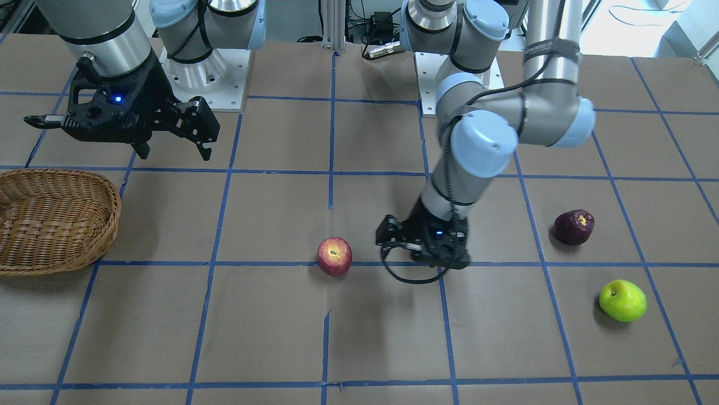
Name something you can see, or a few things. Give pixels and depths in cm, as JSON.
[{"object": "dark red apple", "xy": [571, 228], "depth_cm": 85.0}, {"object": "green apple", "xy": [623, 300], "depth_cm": 76.8}, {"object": "woven wicker basket", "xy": [51, 221], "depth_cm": 85.4}, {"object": "aluminium frame post", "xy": [332, 12], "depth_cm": 109.0}]
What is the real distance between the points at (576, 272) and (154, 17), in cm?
111.3
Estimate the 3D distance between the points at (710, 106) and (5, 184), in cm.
184.7
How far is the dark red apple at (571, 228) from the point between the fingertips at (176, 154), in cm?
78.8
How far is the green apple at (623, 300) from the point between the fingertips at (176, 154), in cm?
85.1
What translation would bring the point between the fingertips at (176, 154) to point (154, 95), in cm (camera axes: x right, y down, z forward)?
3.3, -5.2, -12.4
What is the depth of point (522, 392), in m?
0.741
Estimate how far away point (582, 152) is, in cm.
103.9
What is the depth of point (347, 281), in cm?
83.3
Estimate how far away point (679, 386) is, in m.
0.767
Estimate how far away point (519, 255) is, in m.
0.882
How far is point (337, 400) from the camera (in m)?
0.720
